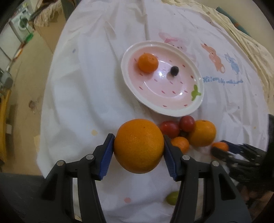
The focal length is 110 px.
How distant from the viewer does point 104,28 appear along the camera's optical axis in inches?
9.06

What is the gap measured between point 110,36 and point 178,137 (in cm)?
28.9

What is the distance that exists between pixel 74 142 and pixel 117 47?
22.2 cm

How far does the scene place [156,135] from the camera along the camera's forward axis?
99 millimetres

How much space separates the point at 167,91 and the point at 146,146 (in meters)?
0.16

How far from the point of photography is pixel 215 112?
21.6cm

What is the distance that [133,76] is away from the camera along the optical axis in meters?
0.20

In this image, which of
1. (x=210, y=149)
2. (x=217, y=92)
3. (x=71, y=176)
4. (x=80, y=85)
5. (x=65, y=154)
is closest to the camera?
(x=71, y=176)

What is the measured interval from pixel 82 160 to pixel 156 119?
148 millimetres

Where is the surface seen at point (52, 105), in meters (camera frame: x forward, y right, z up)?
(0.151, -0.158, 0.009)

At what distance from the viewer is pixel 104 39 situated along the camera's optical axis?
21.7 cm

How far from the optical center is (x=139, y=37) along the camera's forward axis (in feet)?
0.81

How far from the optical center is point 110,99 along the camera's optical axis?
17.9 cm

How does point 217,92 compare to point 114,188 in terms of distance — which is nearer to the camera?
point 114,188

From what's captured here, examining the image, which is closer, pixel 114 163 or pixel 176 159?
pixel 176 159

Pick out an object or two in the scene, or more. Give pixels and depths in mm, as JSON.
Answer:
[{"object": "small tangerine", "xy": [147, 62], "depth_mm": 198}, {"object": "pink plate", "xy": [196, 106], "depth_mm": 195}, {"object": "dark grape", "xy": [174, 70], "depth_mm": 224}, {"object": "green grape", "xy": [172, 197], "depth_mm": 132}]

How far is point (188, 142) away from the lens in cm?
17.9

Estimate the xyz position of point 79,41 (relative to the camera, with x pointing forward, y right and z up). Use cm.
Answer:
(17.9, -13.4, 15.9)
